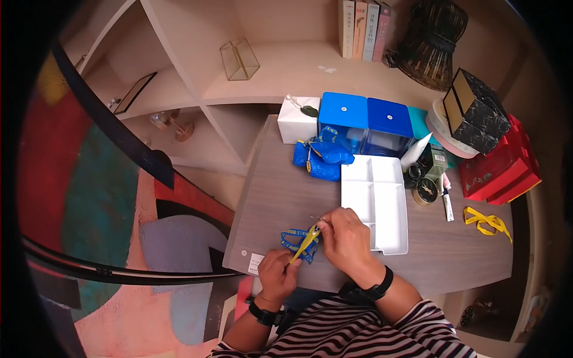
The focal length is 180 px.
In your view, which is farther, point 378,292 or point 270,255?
point 270,255

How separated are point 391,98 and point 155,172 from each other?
2.639ft

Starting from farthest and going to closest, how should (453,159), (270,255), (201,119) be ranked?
(201,119) → (453,159) → (270,255)

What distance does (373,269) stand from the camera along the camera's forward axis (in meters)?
0.28

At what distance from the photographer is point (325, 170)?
16.80 inches

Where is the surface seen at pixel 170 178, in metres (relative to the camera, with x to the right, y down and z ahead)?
(-0.445, -0.021, 0.545)

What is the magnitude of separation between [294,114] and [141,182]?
468 millimetres

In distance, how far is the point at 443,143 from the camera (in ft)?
1.13

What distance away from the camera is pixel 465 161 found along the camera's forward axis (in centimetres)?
40.5

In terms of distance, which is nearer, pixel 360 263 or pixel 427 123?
pixel 360 263

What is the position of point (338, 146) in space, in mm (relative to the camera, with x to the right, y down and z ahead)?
(101, -87, 413)

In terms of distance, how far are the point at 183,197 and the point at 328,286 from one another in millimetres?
577

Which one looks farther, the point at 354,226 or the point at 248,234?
the point at 248,234

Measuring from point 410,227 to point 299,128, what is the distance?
0.39m

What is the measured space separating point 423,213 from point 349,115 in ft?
1.08

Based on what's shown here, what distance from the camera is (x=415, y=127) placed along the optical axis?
376 mm

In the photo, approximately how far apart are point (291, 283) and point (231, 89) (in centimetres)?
67.7

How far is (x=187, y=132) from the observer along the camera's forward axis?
4.160 ft

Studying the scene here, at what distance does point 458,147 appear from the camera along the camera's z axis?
0.31 metres

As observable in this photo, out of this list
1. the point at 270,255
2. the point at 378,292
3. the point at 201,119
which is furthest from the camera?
the point at 201,119

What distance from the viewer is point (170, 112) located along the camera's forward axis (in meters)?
1.03

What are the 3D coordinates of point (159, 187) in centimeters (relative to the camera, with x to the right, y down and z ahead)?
(-42.9, 0.9, 46.5)

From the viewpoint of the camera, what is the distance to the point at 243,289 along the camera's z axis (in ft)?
2.51
